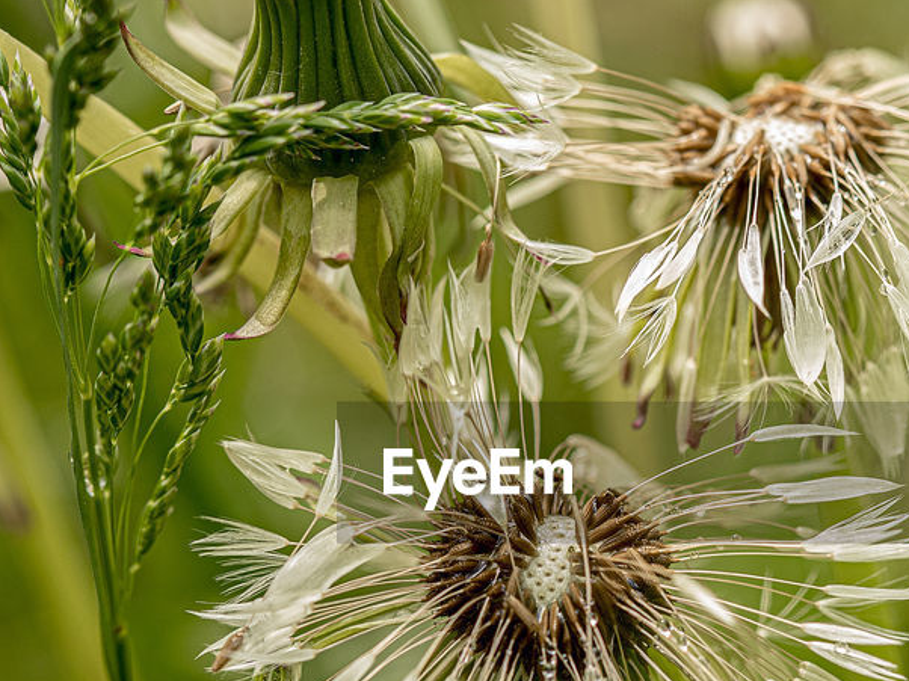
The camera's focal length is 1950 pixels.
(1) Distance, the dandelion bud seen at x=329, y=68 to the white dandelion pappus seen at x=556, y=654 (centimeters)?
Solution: About 3.5 centimeters, straight-line.
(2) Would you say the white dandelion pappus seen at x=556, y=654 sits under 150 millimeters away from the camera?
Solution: yep
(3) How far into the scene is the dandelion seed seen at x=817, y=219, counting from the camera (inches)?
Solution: Depth: 4.8 inches.
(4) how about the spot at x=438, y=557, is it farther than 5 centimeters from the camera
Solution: yep
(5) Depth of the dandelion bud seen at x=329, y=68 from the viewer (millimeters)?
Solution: Maybe 109 millimeters.
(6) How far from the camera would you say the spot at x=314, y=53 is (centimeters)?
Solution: Roughly 10.9 centimeters.
